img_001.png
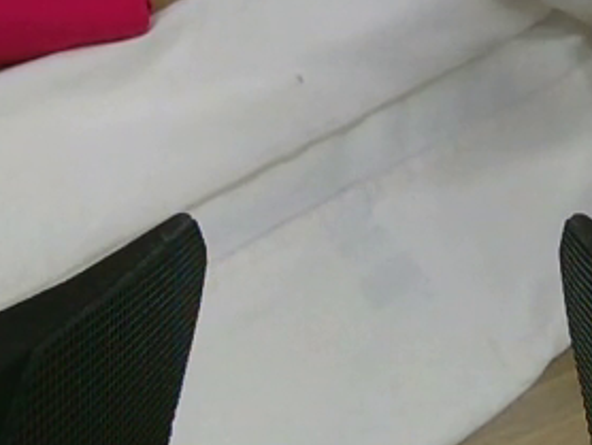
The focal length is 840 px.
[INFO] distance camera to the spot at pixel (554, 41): 447 mm
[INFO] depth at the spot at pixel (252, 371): 364 mm
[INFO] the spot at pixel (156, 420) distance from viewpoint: 131 mm
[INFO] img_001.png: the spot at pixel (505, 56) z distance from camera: 440 mm
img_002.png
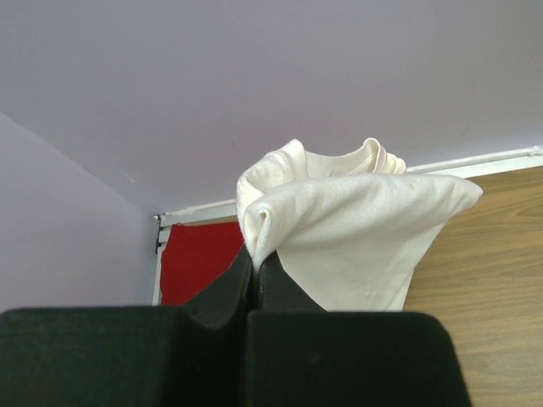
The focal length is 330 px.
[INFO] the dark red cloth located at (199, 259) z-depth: 455 mm
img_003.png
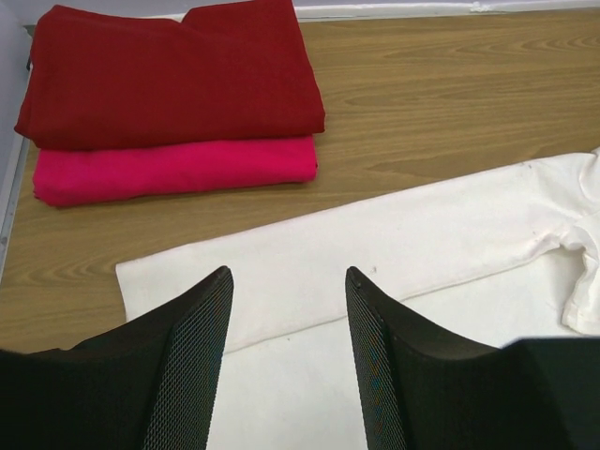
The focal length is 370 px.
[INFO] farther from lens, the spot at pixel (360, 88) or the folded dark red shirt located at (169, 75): the spot at pixel (360, 88)
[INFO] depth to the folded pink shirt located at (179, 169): 348 mm
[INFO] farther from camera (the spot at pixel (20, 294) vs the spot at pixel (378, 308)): the spot at pixel (20, 294)
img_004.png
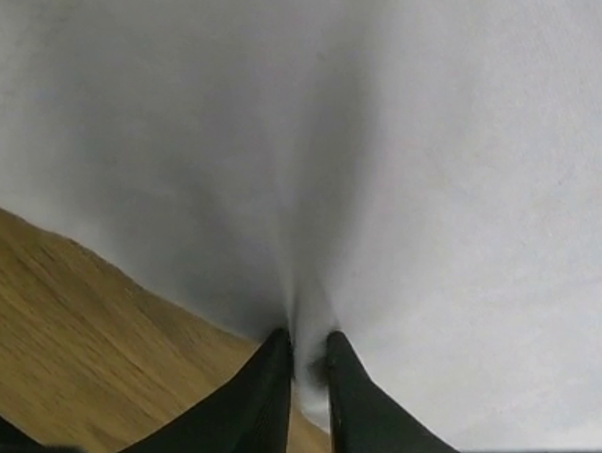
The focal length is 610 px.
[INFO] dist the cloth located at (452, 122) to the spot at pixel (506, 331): 67 mm
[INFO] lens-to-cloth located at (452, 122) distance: 115 mm
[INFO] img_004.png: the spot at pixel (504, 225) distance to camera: 132 mm
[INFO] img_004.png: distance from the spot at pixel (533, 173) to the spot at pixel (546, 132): 10 mm
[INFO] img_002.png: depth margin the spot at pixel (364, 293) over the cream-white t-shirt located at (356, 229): 40 mm
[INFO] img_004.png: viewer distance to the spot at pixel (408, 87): 109 mm
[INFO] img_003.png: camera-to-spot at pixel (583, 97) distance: 448 mm
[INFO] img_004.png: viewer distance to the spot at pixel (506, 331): 156 mm
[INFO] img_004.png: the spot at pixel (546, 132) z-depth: 118 mm
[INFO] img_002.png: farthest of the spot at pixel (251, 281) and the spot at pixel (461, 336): the spot at pixel (461, 336)
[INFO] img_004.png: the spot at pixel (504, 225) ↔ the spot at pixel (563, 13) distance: 46 mm
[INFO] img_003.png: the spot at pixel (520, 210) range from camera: 377 mm
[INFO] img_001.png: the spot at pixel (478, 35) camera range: 442 mm
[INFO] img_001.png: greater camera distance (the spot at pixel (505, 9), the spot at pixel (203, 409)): the spot at pixel (505, 9)
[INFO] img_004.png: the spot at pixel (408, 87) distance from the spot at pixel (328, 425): 107 mm
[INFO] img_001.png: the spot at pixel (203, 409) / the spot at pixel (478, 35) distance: 239 mm
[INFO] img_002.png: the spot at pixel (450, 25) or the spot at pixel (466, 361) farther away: the spot at pixel (466, 361)
